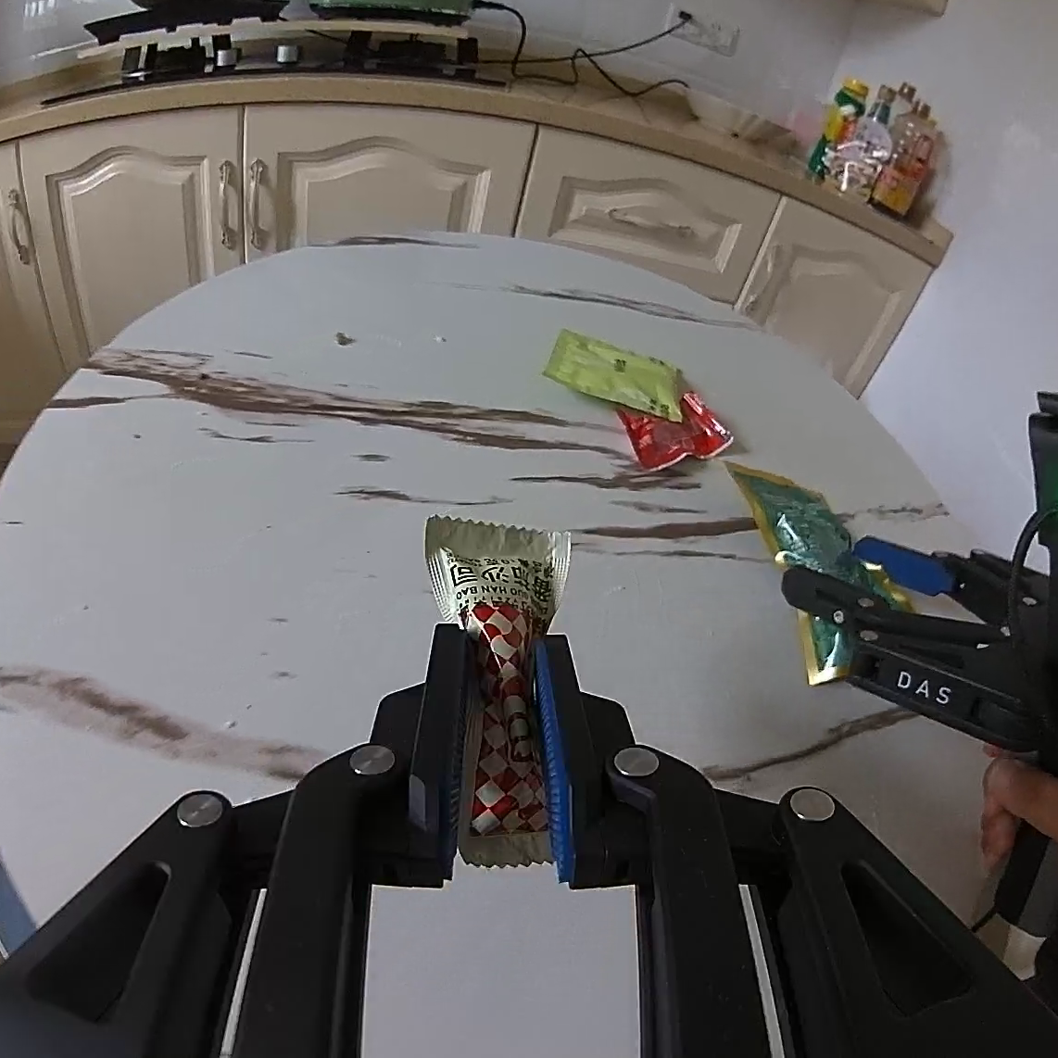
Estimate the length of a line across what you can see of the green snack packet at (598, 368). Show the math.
Actual span ≈ 8.1 cm
Opposite edges: (551, 353), (679, 396)
Span in pixels = √((679 − 551)² + (396 − 353)²) = 135 px
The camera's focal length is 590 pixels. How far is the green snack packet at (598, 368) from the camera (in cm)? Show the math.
Depth = focal length × actual span ÷ span in pixels = 590 × 8.1 ÷ 135 = 35.4 cm
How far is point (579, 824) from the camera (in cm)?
6.6
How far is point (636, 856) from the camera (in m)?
0.06
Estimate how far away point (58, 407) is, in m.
0.25
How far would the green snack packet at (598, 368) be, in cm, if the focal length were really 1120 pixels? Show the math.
Depth = focal length × actual span ÷ span in pixels = 1120 × 8.1 ÷ 135 = 67.2 cm
